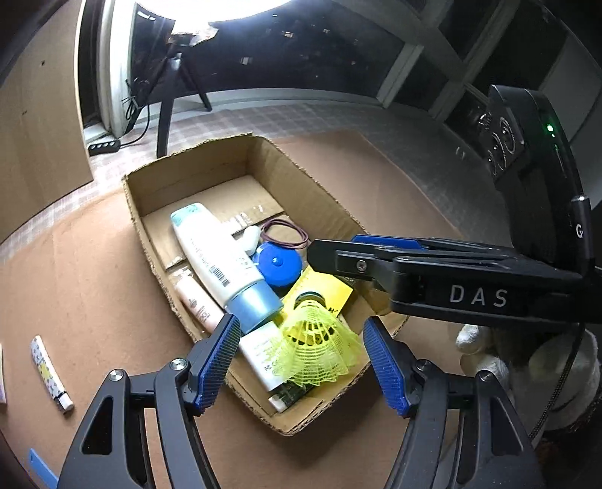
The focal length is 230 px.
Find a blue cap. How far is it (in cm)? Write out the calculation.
Location: (256, 304)
Edge pixels: (242, 290), (265, 322)
Size in the image = √((265 - 242)² + (322 - 290)²) = 39 px
Physical size ≈ 3.2 cm
Depth = focal length × physical size / size in the image = 230 × 3.2 / 39 = 18.9 cm
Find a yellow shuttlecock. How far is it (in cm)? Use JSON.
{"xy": [320, 348], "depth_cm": 16.8}
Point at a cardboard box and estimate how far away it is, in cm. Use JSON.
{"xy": [243, 179], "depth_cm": 29.1}
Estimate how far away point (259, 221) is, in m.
0.258
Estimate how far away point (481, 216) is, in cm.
54.3
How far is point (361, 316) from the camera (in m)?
0.232
